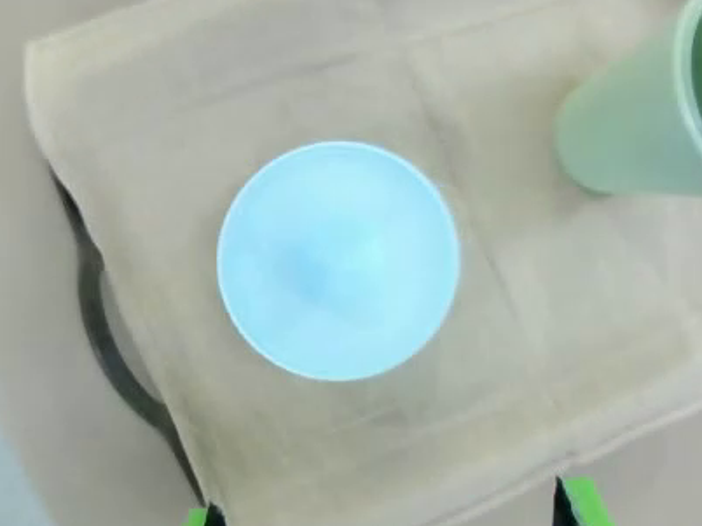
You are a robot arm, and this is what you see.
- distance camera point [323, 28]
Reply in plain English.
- It's about 33.4 cm away.
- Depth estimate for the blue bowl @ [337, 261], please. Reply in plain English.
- Maybe 31.8 cm.
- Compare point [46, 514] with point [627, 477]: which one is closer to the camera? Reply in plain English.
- Point [46, 514] is closer.
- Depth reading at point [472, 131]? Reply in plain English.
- The depth is 34.6 cm.
